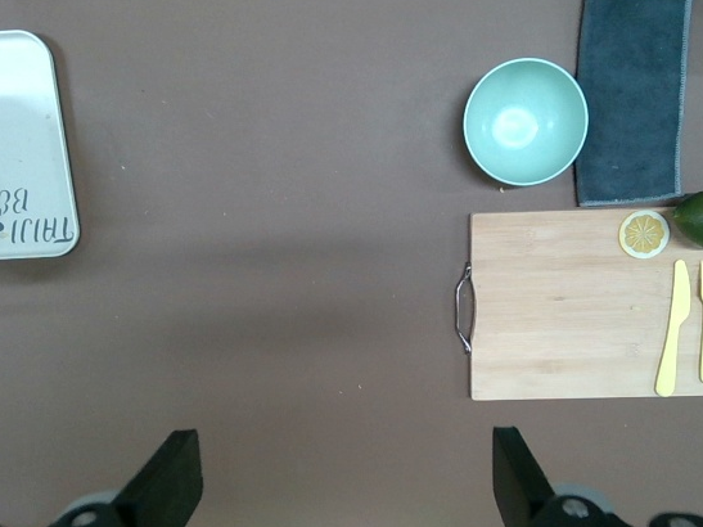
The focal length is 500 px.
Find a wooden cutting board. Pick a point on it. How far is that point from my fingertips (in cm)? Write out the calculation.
Where the fingertips would meet: at (347, 436), depth ≈ 16.4 cm
Wooden cutting board: at (571, 311), depth ≈ 60.8 cm
Ahead = object depth − fingertip depth = 60.8 − 16.4 = 44.4 cm
Right of the fingertips ≈ 24.4 cm
Down from the fingertips ≈ 0.9 cm
Straight-line distance = √(ahead² + right² + down²) = √(44.4² + 24.4² + 0.9²) = 50.7 cm
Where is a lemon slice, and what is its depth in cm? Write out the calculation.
Pixel: (644, 230)
Edge pixels: (620, 233), (668, 233)
Size in pixels = 668 − 620 = 48 px
Physical size ≈ 5.7 cm
Depth = focal length × physical size ÷ size in pixels = 500 × 5.7 ÷ 48 = 59.4 cm
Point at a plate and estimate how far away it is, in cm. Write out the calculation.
Pixel: (22, 215)
Edge pixels: (23, 31), (23, 257)
Size in pixels = 257 − 31 = 226 px
Physical size ≈ 27.1 cm
Depth = focal length × physical size ÷ size in pixels = 500 × 27.1 ÷ 226 = 60.0 cm
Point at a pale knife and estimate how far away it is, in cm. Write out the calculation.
Pixel: (681, 292)
Edge pixels: (664, 396), (685, 265)
Size in pixels = √((685 − 664)² + (396 − 265)²) = 133 px
Physical size ≈ 16.6 cm
Depth = focal length × physical size ÷ size in pixels = 500 × 16.6 ÷ 133 = 62.4 cm
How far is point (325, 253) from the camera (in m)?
0.61
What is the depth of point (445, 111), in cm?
58.4
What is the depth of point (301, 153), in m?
0.60
